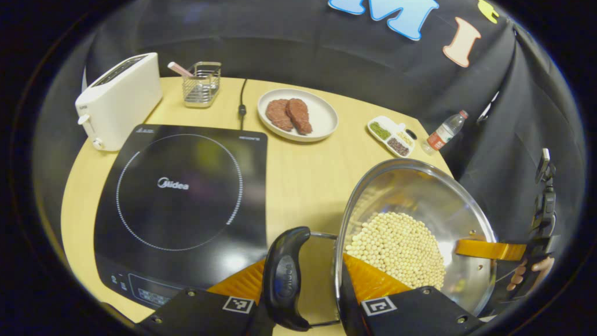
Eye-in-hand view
| farther from camera (the plate at x=322, y=121 vs the steel pot at x=438, y=193) | The plate. |
| farthest of the black induction cooktop at x=180, y=187 and the black handle at x=287, y=277 | The black induction cooktop. |
| depth at pixel x=399, y=190 | 21.9 cm. |
| pixel x=330, y=185 depth beyond pixel x=373, y=195 | 17.5 cm. |
| shallower of pixel x=252, y=274 and pixel x=448, y=270 | Pixel x=252, y=274. |
